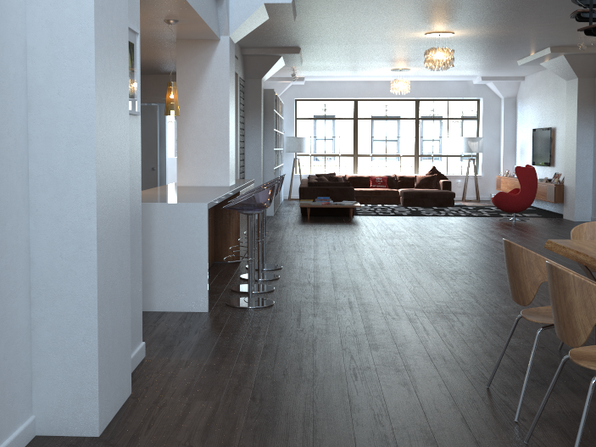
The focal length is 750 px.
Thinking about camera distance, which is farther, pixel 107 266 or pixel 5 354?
pixel 107 266

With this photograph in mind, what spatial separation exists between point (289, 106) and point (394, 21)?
29.7ft

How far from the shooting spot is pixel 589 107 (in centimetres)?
1340

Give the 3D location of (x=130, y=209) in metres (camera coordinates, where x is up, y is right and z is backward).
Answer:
(0.08, -0.96, -4.31)

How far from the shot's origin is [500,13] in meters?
9.43

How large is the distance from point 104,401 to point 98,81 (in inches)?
57.4

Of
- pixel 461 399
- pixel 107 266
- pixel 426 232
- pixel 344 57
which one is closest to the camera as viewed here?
pixel 107 266

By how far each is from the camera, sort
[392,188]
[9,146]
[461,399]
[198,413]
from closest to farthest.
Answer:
[9,146]
[198,413]
[461,399]
[392,188]

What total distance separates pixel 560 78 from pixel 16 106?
1391cm

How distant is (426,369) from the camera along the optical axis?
4464mm

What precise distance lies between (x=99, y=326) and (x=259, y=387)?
3.59 ft

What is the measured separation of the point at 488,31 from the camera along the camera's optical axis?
10937 millimetres

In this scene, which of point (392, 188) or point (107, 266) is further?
point (392, 188)

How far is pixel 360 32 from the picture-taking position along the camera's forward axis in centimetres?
1098

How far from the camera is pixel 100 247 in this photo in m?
3.35

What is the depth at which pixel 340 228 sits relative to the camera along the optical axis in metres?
12.2

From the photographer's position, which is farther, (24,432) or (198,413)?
(198,413)

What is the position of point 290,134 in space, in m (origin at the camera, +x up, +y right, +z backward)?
(2.26, -0.20, -19.02)

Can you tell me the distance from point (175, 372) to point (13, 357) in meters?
1.33

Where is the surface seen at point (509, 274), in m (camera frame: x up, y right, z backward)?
(-0.26, 1.07, -3.86)

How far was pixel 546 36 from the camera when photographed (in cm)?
1145

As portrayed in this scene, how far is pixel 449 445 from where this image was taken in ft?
10.9

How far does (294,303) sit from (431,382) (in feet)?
7.30
